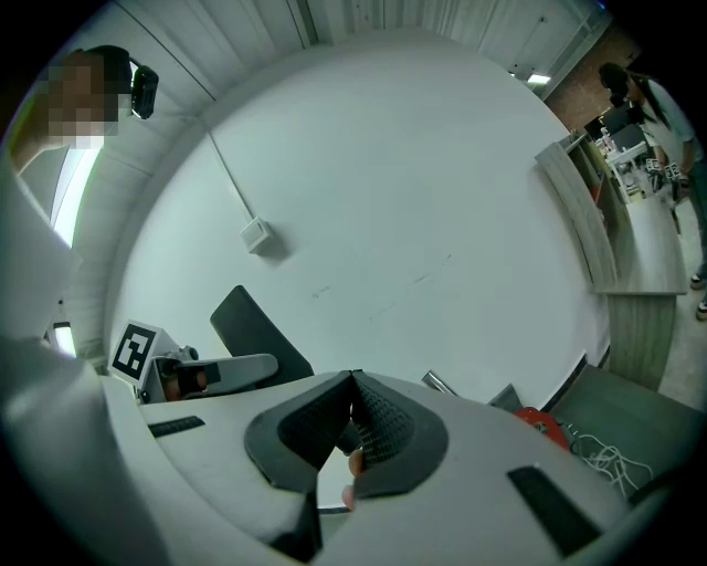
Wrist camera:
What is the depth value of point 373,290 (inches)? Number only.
18.7
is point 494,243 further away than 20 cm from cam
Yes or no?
yes
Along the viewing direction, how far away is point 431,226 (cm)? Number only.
46.1
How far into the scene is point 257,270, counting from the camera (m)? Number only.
0.505
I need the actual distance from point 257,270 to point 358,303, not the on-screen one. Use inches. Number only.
13.6
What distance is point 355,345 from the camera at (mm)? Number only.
476
